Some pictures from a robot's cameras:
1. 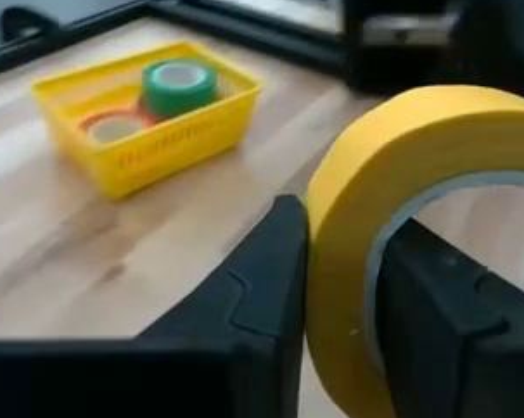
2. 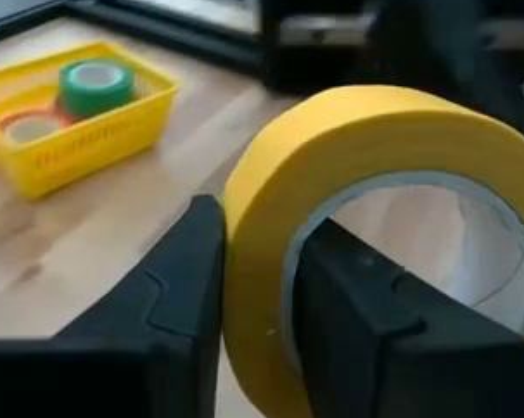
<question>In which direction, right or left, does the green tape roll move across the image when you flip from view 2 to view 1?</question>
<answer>Right.</answer>
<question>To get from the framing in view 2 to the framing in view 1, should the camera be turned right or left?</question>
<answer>Left.</answer>
